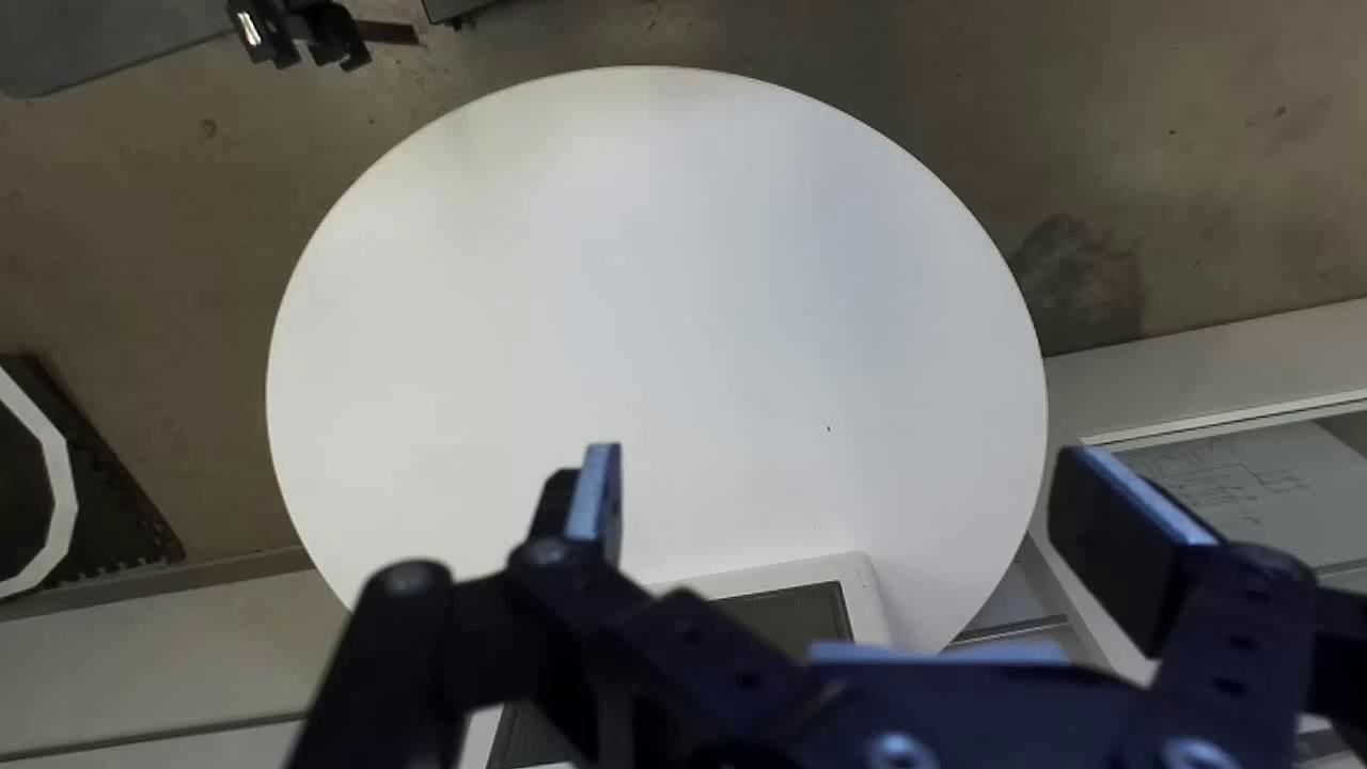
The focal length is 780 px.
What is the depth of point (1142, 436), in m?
1.324
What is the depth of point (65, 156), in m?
1.550
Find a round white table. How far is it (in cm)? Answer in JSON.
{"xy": [641, 299], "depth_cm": 85.1}
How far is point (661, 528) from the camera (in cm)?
97.2
